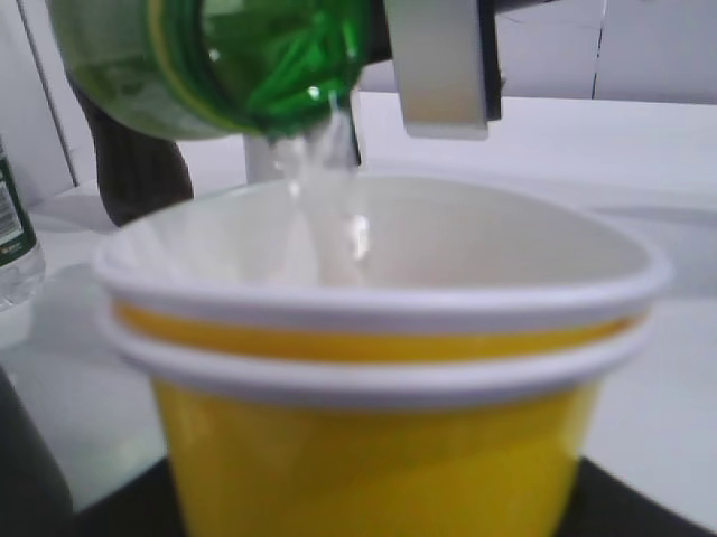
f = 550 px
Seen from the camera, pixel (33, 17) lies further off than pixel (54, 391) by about 16 centimeters.
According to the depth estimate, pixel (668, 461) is 19 centimeters from the camera.
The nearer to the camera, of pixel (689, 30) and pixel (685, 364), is pixel (685, 364).
